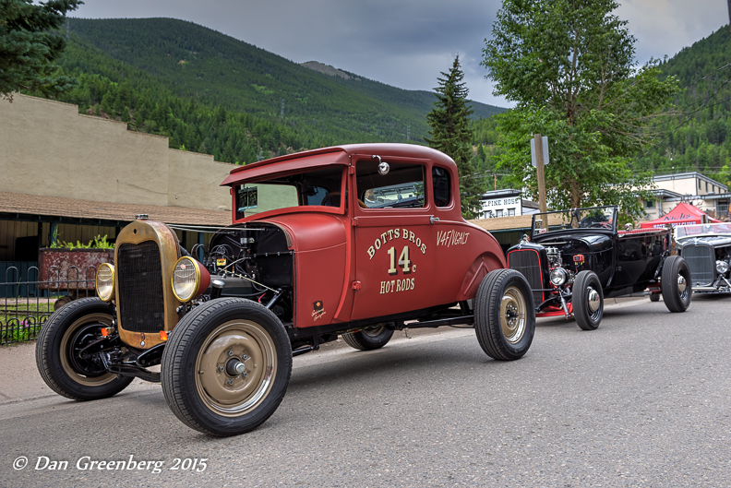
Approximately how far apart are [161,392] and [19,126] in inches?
853

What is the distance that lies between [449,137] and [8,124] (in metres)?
25.6

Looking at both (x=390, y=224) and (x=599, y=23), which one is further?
(x=599, y=23)

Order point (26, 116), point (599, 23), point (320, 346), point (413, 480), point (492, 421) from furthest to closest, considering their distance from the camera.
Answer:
point (26, 116), point (599, 23), point (320, 346), point (492, 421), point (413, 480)

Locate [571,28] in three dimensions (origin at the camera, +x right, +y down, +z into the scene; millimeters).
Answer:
(7000, -7329, 18938)

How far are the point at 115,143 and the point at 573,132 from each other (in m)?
20.0

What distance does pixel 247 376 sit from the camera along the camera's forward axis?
3979 mm

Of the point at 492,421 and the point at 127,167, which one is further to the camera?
the point at 127,167

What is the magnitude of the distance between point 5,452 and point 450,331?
23.2 feet

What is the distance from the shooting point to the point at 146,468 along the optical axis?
3.29 metres

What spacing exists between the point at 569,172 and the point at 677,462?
16.3 m

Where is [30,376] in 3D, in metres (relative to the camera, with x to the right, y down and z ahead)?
(-3.73, 1.48, 6.23)

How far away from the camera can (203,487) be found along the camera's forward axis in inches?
116

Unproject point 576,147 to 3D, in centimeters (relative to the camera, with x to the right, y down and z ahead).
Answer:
(677, -311, 1792)

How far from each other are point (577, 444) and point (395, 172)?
10.1 feet

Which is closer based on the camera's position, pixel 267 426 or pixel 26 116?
pixel 267 426

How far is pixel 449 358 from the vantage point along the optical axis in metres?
6.65

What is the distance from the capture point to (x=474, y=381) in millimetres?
5309

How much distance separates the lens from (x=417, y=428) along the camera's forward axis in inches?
153

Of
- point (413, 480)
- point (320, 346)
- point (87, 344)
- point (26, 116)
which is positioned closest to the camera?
point (413, 480)

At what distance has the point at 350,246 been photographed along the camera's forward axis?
495 cm

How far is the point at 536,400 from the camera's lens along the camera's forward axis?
4.51m

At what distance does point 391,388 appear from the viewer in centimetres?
514
